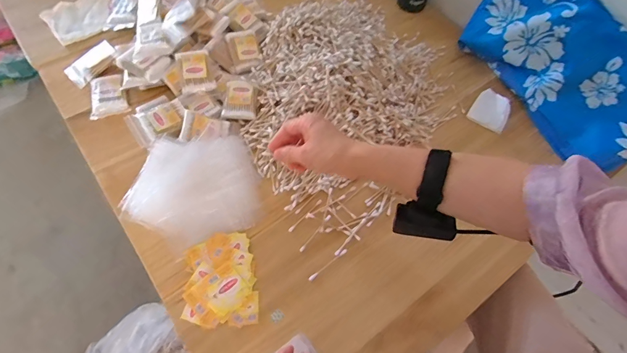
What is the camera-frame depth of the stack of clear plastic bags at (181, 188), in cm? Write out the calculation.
Opposite edges: (119, 205), (260, 204)
Physical span across the view ≈ 20.9 cm
Span in pixels = √((260 − 119)² + (205 − 204)²) = 141 px
Focal length ≈ 360 px
Distance = focal length × physical span ÷ span in pixels = 360 × 20.9 ÷ 141 = 53.4 cm
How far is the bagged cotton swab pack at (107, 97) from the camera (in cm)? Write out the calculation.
Opposite edges: (109, 75), (109, 116)
Physical span across the view ≈ 6.9 cm
Span in pixels = 116 − 75 = 41 px
Distance = focal length × physical span ÷ span in pixels = 360 × 6.9 ÷ 41 = 60.6 cm
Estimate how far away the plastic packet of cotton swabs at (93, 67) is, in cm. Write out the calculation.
Opposite edges: (71, 81), (112, 45)
Physical span across the view ≈ 9.5 cm
Span in pixels = √((112 − 71)² + (81 − 45)²) = 55 px
Distance = focal length × physical span ÷ span in pixels = 360 × 9.5 ÷ 55 = 62.2 cm
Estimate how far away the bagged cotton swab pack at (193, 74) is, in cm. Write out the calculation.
Opposite edges: (191, 51), (200, 92)
Physical span across the view ≈ 7.2 cm
Span in pixels = √((200 − 191)² + (92 − 51)²) = 42 px
Distance = focal length × physical span ÷ span in pixels = 360 × 7.2 ÷ 42 = 61.7 cm
